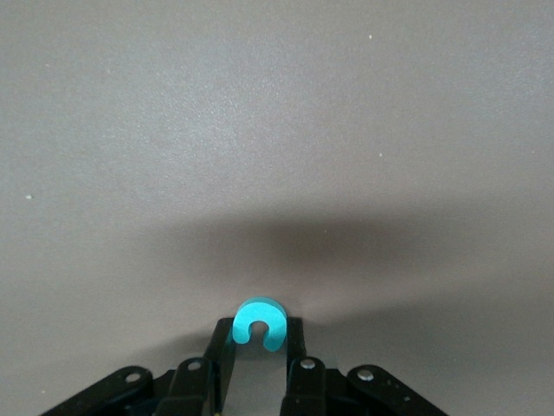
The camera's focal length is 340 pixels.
Q1. Depth estimate for point (194, 233), please.
A1. 15.3 centimetres.

Q2. Guess how far point (357, 320) is from the lens.
A2. 15.8 centimetres.

Q3. What distance is point (379, 95) from the camera at?
A3. 14.9 centimetres.

Q4. Tell me the distance between the camera and point (304, 76).
A4. 14.8 centimetres.

Q5. What's the range from the camera to point (427, 295)?
A5. 15.8 centimetres.

Q6. Range to point (77, 357)?
A6. 15.7 centimetres.

